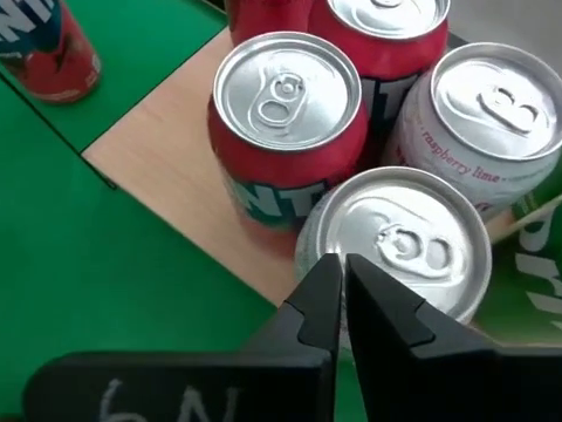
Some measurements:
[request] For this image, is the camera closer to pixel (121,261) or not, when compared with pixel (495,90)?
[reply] no
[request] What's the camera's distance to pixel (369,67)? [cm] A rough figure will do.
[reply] ~15cm
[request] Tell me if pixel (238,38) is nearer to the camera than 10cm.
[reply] no
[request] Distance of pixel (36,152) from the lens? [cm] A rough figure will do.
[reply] ~32cm
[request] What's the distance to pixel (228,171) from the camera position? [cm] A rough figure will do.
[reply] ~15cm
